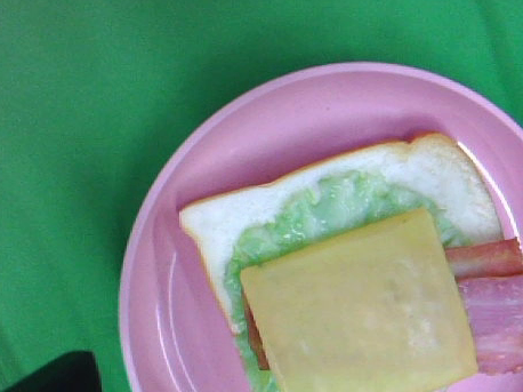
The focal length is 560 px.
Approach-axis distance from fingertips to the cheese slice at <360, 314>, please. In m, please.
0.116 m

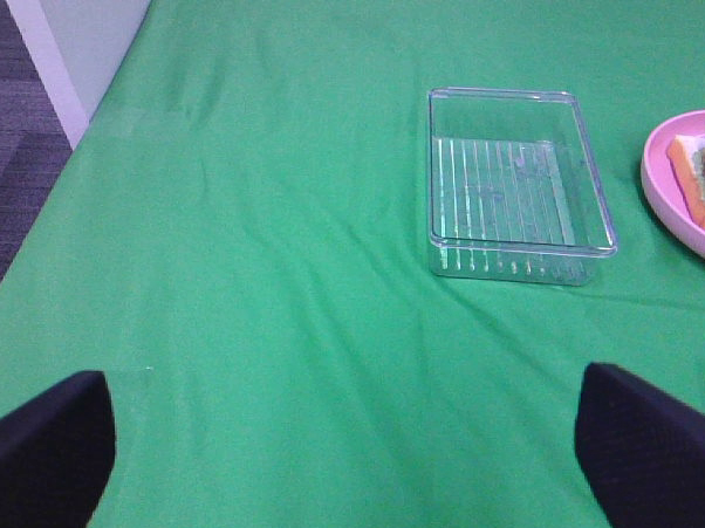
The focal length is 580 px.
Approach-axis distance from fingertips to the plate at <663, 192>, please. In m, please.
0.356 m

